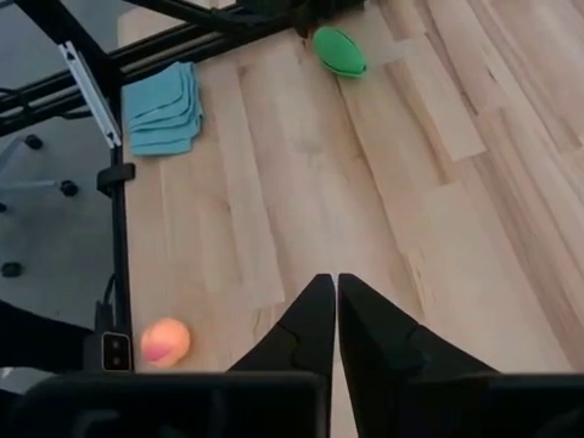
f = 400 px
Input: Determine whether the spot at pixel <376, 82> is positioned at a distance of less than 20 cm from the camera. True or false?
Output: False
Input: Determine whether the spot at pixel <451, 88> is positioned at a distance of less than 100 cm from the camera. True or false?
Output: True
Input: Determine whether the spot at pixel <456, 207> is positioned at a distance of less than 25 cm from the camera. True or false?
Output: False
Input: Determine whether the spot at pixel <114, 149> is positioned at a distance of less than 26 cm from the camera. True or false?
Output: False
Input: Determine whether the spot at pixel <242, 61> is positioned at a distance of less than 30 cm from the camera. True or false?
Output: False
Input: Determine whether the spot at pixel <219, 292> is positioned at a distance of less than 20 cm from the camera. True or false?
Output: False
